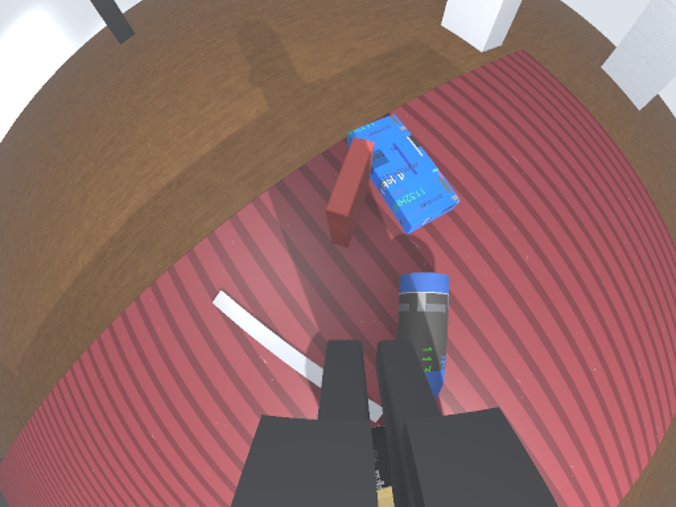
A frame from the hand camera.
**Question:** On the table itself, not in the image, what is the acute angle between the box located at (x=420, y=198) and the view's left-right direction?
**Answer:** 62°

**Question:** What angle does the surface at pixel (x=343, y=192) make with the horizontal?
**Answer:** 0°

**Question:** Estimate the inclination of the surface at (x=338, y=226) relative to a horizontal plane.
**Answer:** 90°

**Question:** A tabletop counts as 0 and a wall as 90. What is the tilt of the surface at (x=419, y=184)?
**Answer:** 0°

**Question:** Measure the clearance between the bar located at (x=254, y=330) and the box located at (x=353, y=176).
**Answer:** 0.099 meters

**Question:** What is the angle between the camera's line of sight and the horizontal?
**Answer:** 76°

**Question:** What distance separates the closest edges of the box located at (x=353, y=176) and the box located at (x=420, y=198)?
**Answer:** 0.009 meters

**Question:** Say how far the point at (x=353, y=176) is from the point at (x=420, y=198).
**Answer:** 0.086 meters

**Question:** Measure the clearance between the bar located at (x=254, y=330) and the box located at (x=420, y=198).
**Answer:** 0.146 meters

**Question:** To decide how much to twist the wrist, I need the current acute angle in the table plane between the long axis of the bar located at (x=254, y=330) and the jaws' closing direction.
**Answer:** 34°

